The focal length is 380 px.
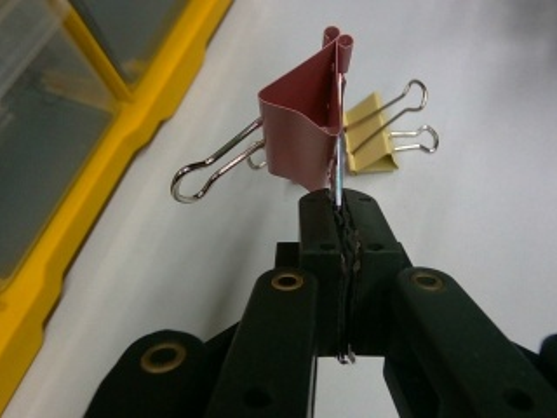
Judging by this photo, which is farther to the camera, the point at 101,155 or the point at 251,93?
the point at 251,93

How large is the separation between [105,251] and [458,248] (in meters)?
0.190

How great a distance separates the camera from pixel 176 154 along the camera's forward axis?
23.2cm

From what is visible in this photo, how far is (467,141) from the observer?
0.714ft

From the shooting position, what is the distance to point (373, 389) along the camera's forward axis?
0.566 feet

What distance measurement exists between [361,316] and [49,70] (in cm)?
16.7

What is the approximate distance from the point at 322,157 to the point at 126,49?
0.144 meters

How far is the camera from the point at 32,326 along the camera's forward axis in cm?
18.4

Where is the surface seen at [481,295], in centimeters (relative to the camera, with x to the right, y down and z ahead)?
(10.2, 4.3, 18.4)

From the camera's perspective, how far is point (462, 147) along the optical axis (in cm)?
21.7

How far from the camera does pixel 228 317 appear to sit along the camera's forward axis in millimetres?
192

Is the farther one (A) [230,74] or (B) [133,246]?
(A) [230,74]

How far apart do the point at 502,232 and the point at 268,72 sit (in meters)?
0.172

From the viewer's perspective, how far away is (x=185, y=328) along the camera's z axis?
0.192 metres

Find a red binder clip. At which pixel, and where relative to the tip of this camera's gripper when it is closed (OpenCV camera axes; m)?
[305,141], offset (-0.007, -0.029, 0.008)

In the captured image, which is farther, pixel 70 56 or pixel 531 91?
pixel 531 91

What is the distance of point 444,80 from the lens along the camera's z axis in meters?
0.236

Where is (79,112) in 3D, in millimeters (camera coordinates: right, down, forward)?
(-97, -47, 190)
